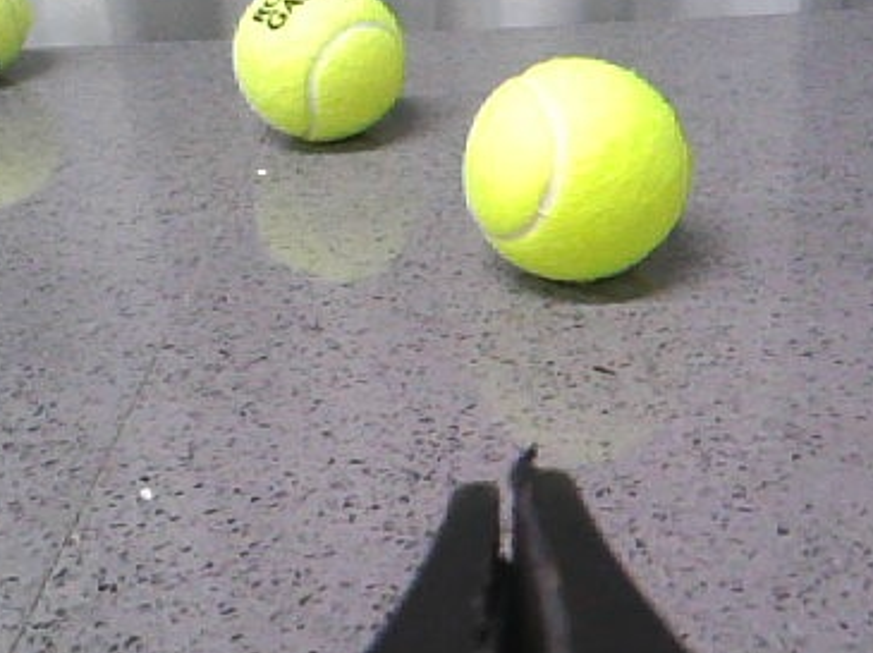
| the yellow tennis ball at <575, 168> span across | 6.5 cm. |
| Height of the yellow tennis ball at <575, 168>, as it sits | 6.4 cm. |
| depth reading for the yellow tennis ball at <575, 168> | 32.5 cm. |
